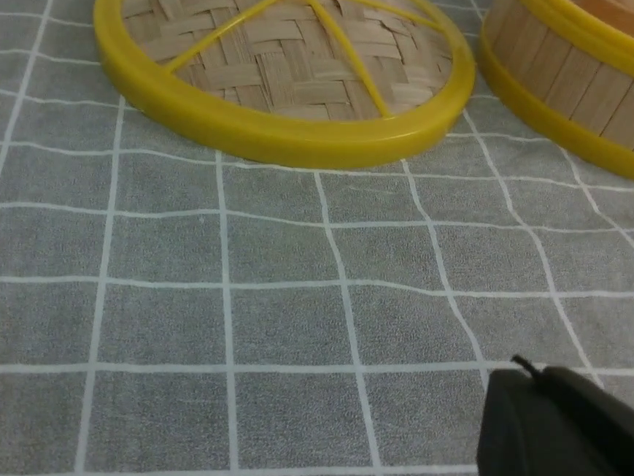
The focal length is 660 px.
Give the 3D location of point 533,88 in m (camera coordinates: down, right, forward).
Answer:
(-0.083, 0.120, 0.379)

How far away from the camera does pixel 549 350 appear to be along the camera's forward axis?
0.861ft

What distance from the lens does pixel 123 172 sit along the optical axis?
287mm

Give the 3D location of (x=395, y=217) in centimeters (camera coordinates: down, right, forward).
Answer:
(-0.9, 3.5, 30.1)

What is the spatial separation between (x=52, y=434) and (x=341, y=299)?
11.6 centimetres

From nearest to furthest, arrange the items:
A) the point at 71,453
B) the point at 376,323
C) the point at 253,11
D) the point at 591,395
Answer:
the point at 591,395 < the point at 71,453 < the point at 376,323 < the point at 253,11

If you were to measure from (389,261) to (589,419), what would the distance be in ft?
0.594

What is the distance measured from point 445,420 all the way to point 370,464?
33mm

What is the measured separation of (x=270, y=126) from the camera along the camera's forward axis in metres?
0.304

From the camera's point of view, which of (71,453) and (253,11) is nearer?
(71,453)

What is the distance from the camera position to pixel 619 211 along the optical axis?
1.112 feet

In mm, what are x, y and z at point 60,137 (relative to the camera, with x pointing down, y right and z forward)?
(-46, -117, 295)

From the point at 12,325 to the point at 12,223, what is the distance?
0.051 m

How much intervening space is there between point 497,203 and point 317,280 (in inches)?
4.36

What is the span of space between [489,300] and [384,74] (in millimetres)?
136

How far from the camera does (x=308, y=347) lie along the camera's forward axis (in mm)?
239

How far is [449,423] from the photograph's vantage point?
228 millimetres

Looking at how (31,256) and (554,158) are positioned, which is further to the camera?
(554,158)

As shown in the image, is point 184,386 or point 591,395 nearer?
point 591,395

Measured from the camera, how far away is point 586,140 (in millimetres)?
364

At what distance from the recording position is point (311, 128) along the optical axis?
30.9 centimetres

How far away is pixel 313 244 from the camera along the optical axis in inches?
10.96

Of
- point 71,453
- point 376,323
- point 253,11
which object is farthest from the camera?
point 253,11
